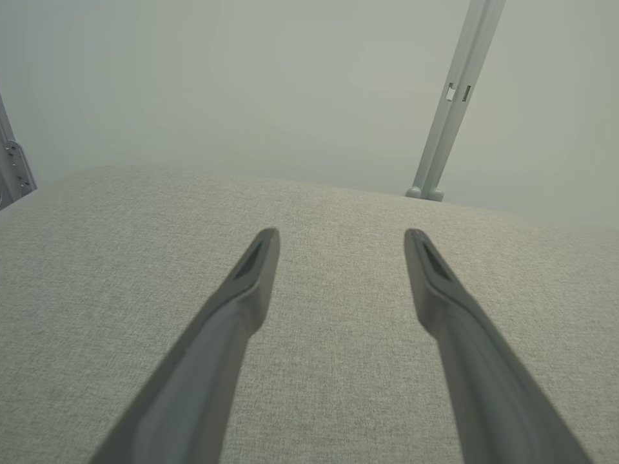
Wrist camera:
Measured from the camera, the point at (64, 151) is 695 millimetres away.
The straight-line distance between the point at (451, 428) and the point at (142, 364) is 195 millimetres.
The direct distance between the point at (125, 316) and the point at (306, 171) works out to 557 millimetres.
